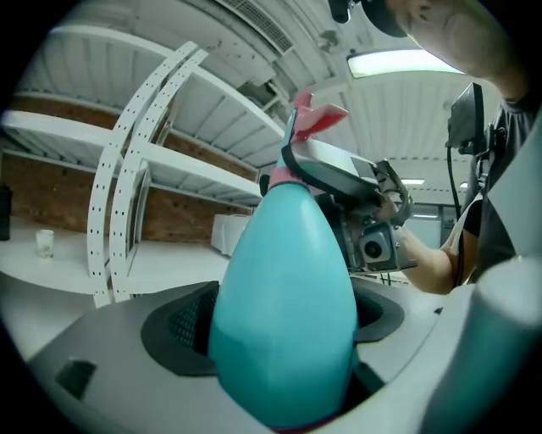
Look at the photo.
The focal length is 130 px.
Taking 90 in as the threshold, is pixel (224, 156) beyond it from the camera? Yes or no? No.
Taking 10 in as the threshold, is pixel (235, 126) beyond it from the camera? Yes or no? Yes.
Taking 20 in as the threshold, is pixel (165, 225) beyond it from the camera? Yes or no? Yes.
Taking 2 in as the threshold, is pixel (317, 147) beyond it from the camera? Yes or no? Yes.
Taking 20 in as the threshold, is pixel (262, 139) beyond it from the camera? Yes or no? Yes.
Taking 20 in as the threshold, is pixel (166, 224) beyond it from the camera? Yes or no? Yes.
